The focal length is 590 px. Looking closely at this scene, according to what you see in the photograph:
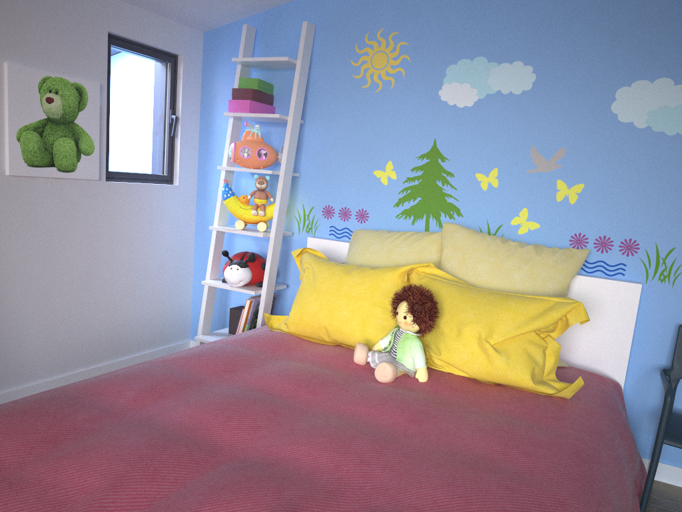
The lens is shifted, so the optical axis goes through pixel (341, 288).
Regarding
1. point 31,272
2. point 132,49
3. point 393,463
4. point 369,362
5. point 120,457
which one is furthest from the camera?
point 132,49

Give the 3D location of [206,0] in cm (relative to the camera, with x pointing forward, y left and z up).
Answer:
(287, 66, 140)

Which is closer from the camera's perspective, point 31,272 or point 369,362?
point 369,362

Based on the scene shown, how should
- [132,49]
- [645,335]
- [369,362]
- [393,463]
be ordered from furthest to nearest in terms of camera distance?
[132,49] > [645,335] > [369,362] > [393,463]

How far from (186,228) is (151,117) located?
633 mm

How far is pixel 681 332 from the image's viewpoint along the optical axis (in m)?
2.29

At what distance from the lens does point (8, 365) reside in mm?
2564

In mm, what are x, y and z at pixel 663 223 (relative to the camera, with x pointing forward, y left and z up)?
(2340, -1278, 257)

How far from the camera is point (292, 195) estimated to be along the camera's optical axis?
313 centimetres

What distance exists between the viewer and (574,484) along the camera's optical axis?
1.44m

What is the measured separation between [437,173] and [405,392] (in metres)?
1.26

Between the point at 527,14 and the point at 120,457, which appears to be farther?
the point at 527,14

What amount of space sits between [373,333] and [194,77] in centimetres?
194

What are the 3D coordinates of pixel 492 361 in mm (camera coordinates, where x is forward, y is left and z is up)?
(1961, -504, -241)

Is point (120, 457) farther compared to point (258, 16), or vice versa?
point (258, 16)

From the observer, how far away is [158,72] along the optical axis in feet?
10.2

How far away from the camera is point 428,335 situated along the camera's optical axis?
2138mm

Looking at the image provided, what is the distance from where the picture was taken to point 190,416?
60.5 inches

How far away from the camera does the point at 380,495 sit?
49.6 inches

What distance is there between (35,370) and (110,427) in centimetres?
148

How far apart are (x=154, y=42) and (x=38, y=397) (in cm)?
207

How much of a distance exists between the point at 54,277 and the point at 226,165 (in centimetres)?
100

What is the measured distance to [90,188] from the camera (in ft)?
9.16
